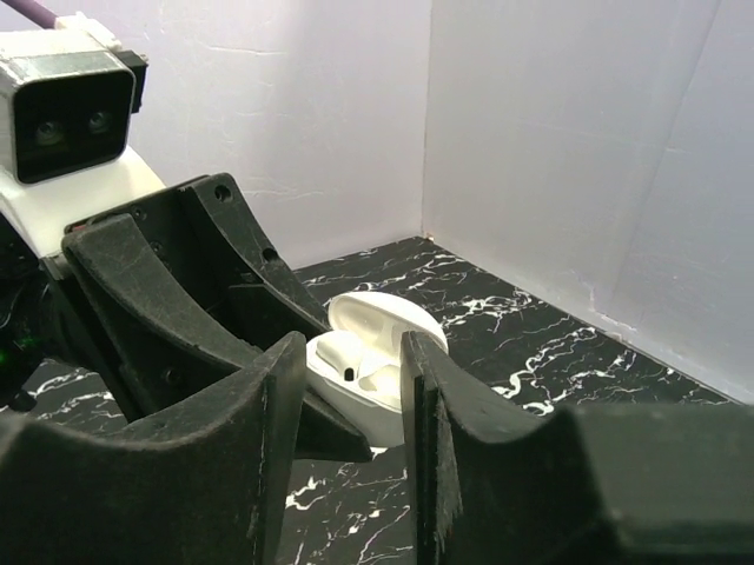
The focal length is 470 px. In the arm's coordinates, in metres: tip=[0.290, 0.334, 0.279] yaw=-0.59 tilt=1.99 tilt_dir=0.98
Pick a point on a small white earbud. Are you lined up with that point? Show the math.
Small white earbud: at (338, 347)
Where the gripper would land if lowered straight down: (353, 377)
Error right in the image ≈ -0.005 m
Error up in the image ≈ 0.013 m
Image right, in the arm's axes = (cos(yaw), sin(yaw)) = (cos(-0.59), sin(-0.59)) = (0.831, -0.556)
Image up, in the arm's axes = (-sin(yaw), cos(yaw)) = (0.556, 0.831)
Move = error right * image right + error up * image up = -0.005 * (0.831, -0.556) + 0.013 * (0.556, 0.831) = (0.003, 0.014) m
Target = tip + move = (0.290, 0.334) + (0.003, 0.014) = (0.293, 0.348) m
Length of the move = sqrt(0.003^2 + 0.014^2) = 0.014 m
Lined up (within 0.02 m)? 0.014 < 0.02, so yes
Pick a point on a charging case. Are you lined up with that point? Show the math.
Charging case: at (365, 394)
Where the gripper would land if lowered straight down: (353, 377)
Error right in the image ≈ 0.004 m
Error up in the image ≈ -0.006 m
Image right, in the arm's axes = (cos(yaw), sin(yaw)) = (cos(-0.59), sin(-0.59)) = (0.831, -0.556)
Image up, in the arm's axes = (-sin(yaw), cos(yaw)) = (0.556, 0.831)
Move = error right * image right + error up * image up = 0.004 * (0.831, -0.556) + (-0.006) * (0.556, 0.831) = (0.000, -0.007) m
Target = tip + move = (0.290, 0.334) + (0.000, -0.007) = (0.290, 0.327) m
Length of the move = sqrt(0.000^2 + (-0.007)^2) = 0.007 m
Lined up (within 0.02 m)? 0.007 < 0.02, so yes
